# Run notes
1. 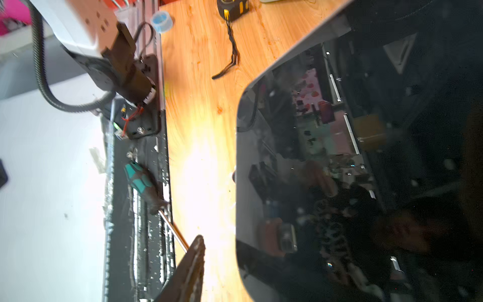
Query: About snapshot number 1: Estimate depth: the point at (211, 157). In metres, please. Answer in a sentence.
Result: I'd say 0.318 m.
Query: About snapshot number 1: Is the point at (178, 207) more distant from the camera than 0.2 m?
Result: Yes
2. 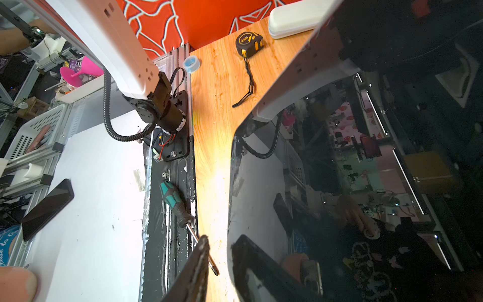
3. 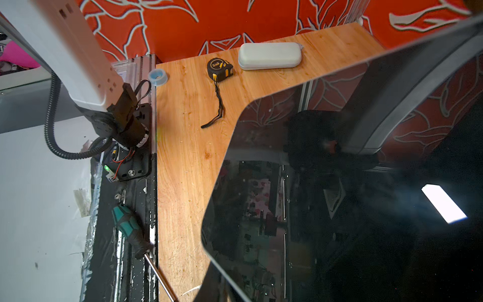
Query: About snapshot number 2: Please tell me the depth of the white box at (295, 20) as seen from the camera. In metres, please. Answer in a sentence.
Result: That's 0.421 m.
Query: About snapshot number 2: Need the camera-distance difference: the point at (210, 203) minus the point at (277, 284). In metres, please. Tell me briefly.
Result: Roughly 0.283 m farther from the camera.
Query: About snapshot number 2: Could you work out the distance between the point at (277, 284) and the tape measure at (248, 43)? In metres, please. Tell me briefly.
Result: Somewhere around 0.493 m.
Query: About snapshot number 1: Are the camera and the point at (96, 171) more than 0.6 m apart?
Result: No
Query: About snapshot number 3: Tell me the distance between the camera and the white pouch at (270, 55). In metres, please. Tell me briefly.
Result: About 0.480 m.
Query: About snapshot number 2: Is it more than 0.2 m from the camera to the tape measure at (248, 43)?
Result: Yes
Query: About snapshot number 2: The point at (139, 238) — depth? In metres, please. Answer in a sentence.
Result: I'd say 0.366 m.
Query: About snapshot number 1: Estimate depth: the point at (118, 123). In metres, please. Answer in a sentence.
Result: The depth is 0.364 m.
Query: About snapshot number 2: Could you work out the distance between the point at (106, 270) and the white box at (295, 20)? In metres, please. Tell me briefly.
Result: Close to 0.692 m.
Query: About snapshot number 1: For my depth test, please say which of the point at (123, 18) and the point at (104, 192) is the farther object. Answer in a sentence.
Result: The farther one is the point at (123, 18).
